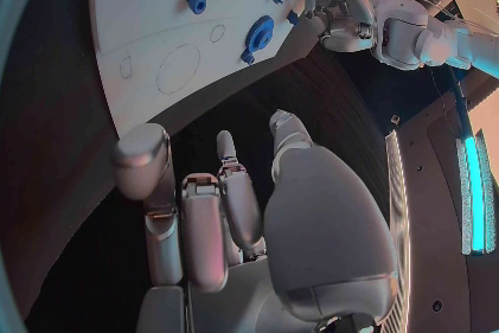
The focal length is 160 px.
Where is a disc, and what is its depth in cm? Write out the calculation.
Location: (258, 36)
Endpoints: (251, 53), (269, 17)
Size in the image = sqrt((269 - 251)**2 + (53 - 17)**2) = 40 px
Physical size ~ 6.0 cm
Depth = focal length * physical size / size in the image = 160 * 6.0 / 40 = 24.0 cm
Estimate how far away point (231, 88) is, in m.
0.36
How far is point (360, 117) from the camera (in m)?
2.00
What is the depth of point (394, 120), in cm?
209.0
